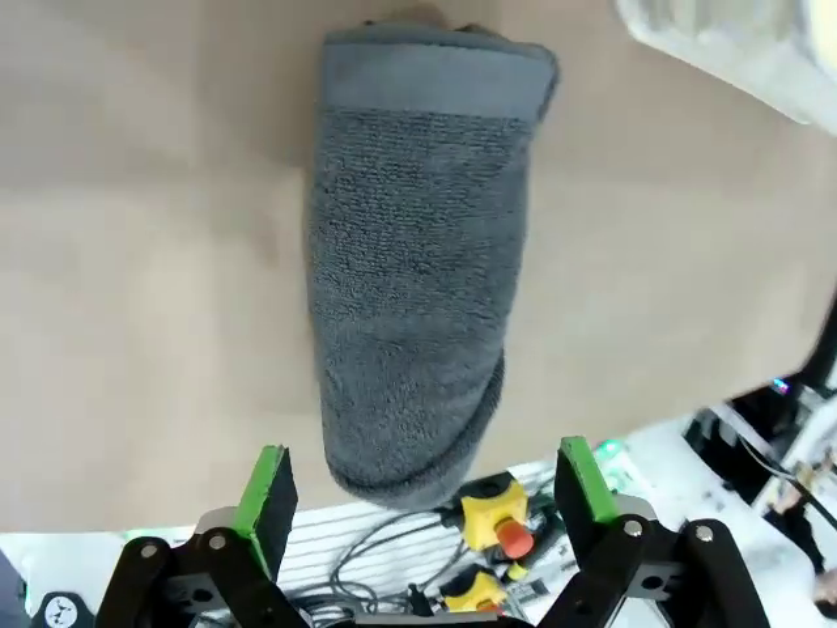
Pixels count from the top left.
Question: The grey towel at [412, 262] width in centimeters? Number only.
Answer: 8.2

Question: I want to know how far the grey towel at [412, 262] is from the camera. Report lengths in centimeters. Number only.
Answer: 15.9

